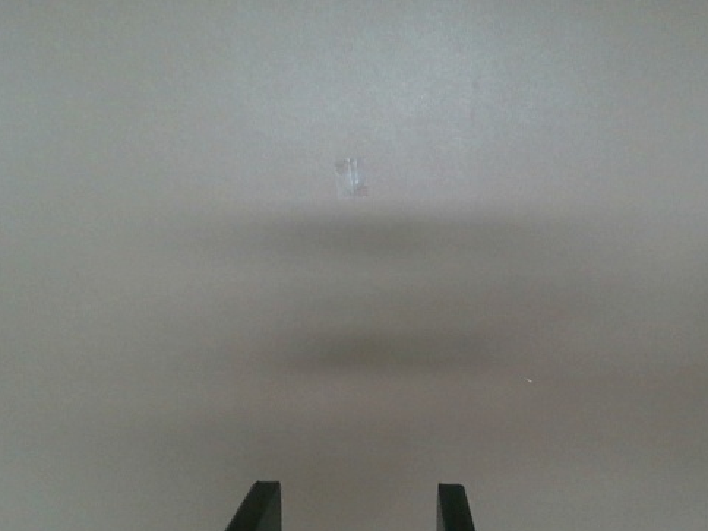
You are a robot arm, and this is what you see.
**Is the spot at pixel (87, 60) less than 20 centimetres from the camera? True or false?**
false

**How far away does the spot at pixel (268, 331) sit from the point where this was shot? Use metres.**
0.470 metres

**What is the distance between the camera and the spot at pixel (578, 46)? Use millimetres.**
403 millimetres

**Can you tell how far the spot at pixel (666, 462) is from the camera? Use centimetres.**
46.3 centimetres

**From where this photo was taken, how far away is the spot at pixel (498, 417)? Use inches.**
18.4 inches

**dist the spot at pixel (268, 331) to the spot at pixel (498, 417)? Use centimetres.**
20.6 centimetres

